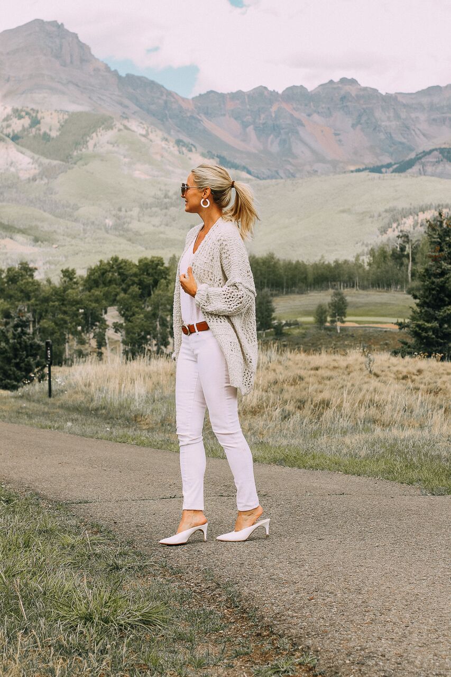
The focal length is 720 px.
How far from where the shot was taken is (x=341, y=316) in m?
54.0

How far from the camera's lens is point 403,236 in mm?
75750

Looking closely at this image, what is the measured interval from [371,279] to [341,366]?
59.8 metres

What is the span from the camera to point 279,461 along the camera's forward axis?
8.56 metres

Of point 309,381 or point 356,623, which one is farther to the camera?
point 309,381

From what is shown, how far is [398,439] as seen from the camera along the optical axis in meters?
9.95

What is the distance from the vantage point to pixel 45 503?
5.61m

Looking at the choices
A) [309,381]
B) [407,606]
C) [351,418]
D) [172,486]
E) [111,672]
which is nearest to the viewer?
[111,672]

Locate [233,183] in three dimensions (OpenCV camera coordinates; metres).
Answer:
(0.05, -0.95, 4.41)

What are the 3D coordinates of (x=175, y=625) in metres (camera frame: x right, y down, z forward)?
(-0.22, 1.24, 3.10)

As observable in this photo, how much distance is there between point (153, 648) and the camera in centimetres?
285

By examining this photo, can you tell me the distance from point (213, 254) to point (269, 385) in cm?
1201

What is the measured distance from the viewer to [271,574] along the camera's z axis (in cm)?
366

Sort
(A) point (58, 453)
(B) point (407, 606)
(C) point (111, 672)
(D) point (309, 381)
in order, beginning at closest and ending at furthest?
(C) point (111, 672)
(B) point (407, 606)
(A) point (58, 453)
(D) point (309, 381)

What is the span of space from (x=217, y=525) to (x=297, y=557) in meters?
0.97

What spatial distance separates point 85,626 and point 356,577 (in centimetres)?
135

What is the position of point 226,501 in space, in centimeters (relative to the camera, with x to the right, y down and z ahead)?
(0, 129, 568)

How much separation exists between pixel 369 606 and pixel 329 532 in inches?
49.8

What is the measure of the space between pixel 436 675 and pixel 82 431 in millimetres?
9185

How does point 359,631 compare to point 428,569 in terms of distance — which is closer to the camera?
point 359,631

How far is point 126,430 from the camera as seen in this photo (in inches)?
473

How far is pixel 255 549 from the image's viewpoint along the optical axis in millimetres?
4117

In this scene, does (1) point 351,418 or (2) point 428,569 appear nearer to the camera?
(2) point 428,569
